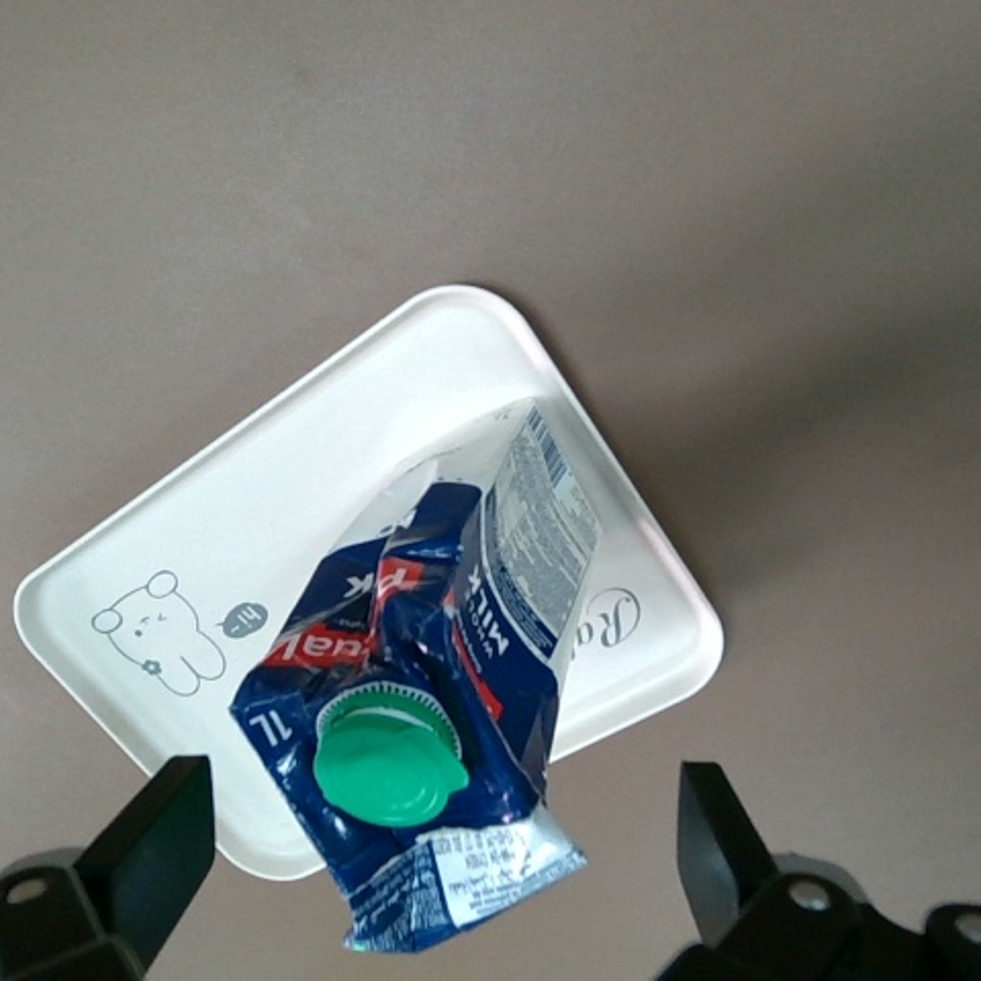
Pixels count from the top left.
Can I get the width of the green cap at [389, 767]? Round it.
Answer: 0.03 m
depth check: the white tray at [244, 520] vs the green cap at [389, 767], which is farther
Answer: The white tray
